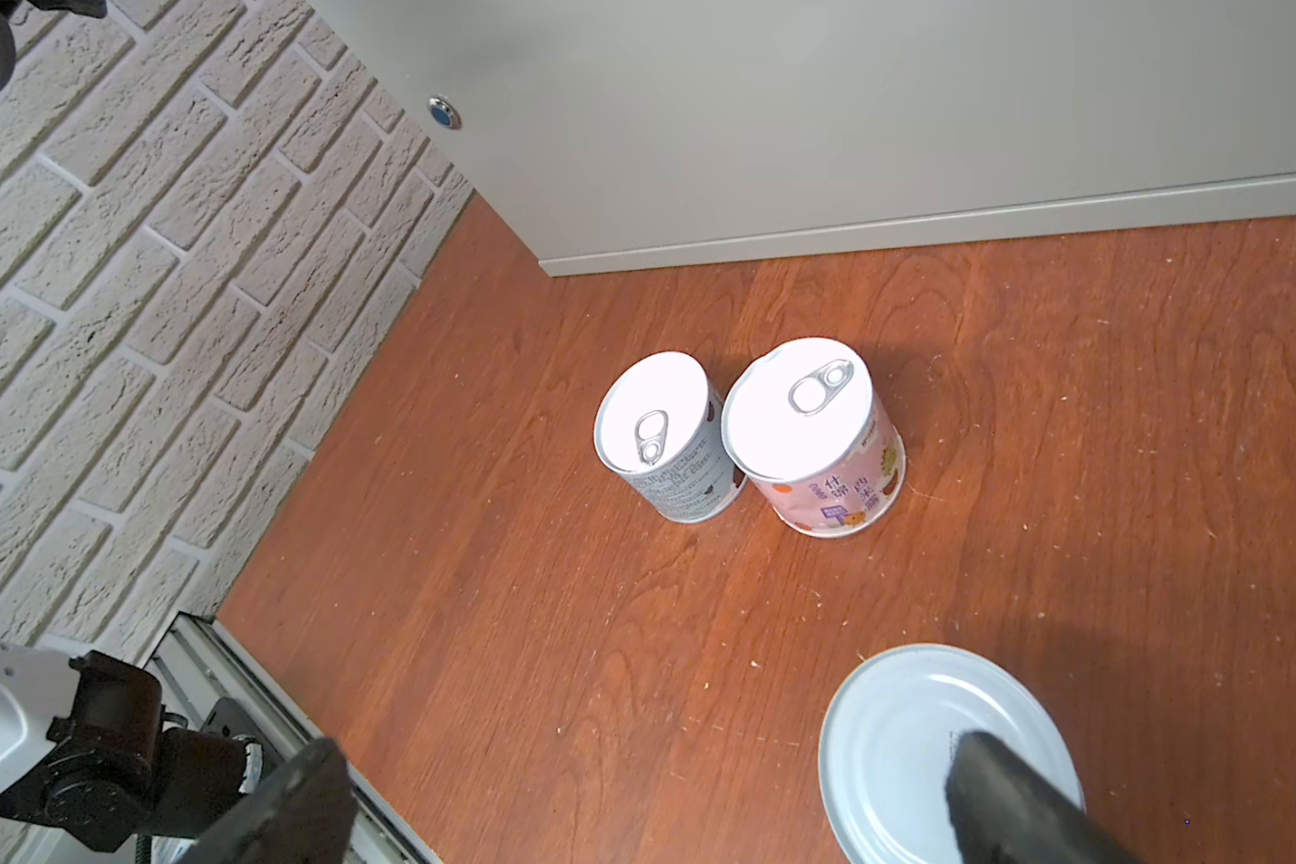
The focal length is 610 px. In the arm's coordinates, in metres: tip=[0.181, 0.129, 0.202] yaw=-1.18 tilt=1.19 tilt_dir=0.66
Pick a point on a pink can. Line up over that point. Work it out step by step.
Pink can: pixel (812, 439)
Where the gripper would land: (885, 837)
Gap right in the image ≈ 0.000 m
Gap up in the image ≈ 0.144 m
Image right, in the arm's axes = (cos(yaw), sin(yaw)) = (cos(-1.18), sin(-1.18)) = (0.381, -0.925)
Image up, in the arm's axes = (-sin(yaw), cos(yaw)) = (0.925, 0.381)
Move = gap right * image right + gap up * image up = 0.000 * (0.381, -0.925) + 0.144 * (0.925, 0.381) = (0.133, 0.055) m
Goal = tip + move = (0.181, 0.129) + (0.133, 0.055) = (0.314, 0.184) m
Length of the move = sqrt(0.133^2 + 0.055^2) = 0.144 m
Already lined up (within 0.02 m)? 0.144 >= 0.02, so no
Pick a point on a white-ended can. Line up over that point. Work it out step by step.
White-ended can: pixel (656, 431)
Where the gripper would land: (885, 837)
Gap right in the image ≈ -0.084 m
Gap up in the image ≈ 0.182 m
Image right, in the arm's axes = (cos(yaw), sin(yaw)) = (cos(-1.18), sin(-1.18)) = (0.381, -0.925)
Image up, in the arm's axes = (-sin(yaw), cos(yaw)) = (0.925, 0.381)
Move = gap right * image right + gap up * image up = -0.084 * (0.381, -0.925) + 0.182 * (0.925, 0.381) = (0.136, 0.147) m
Goal = tip + move = (0.181, 0.129) + (0.136, 0.147) = (0.317, 0.276) m
Length of the move = sqrt(0.136^2 + 0.147^2) = 0.200 m
Already lined up (within 0.02 m)? 0.200 >= 0.02, so no
